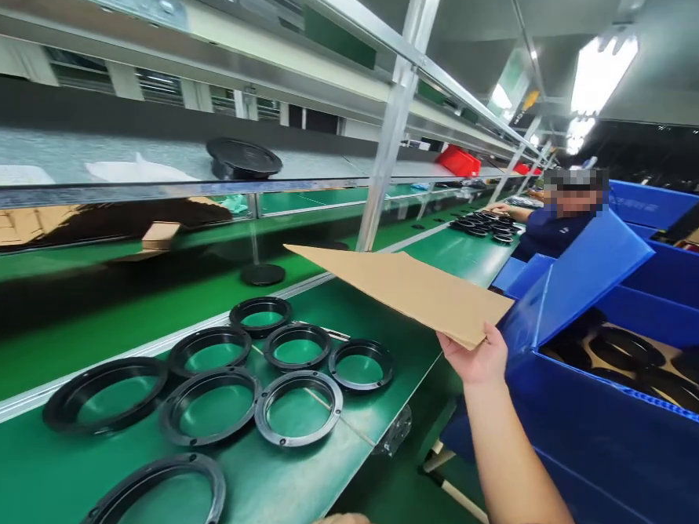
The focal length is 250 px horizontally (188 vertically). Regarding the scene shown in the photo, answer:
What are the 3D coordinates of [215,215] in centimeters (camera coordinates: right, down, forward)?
(-53.7, -25.3, 106.8)

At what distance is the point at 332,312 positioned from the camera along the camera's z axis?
0.661 meters

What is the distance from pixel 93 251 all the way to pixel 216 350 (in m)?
0.693

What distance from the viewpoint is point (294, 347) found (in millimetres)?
535

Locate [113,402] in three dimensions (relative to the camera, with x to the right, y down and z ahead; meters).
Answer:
(-0.368, 0.293, 0.440)

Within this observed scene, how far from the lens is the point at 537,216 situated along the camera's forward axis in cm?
140.9

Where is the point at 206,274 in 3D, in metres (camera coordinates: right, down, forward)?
(-0.761, 0.084, 1.432)

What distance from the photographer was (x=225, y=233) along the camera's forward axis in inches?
45.35

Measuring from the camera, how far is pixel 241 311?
1.832 ft

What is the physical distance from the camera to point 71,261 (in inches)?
34.03

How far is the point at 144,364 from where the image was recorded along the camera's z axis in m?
0.420

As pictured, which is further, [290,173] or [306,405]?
[290,173]

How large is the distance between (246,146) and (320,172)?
23.7cm

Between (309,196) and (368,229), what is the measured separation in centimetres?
345.3

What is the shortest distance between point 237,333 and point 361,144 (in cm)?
90.7

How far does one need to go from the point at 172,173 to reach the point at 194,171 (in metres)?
0.042

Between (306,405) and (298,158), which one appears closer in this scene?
(306,405)

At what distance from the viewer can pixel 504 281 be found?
1.041 m

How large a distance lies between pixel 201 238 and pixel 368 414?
38.23 inches

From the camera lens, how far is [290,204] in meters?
3.816
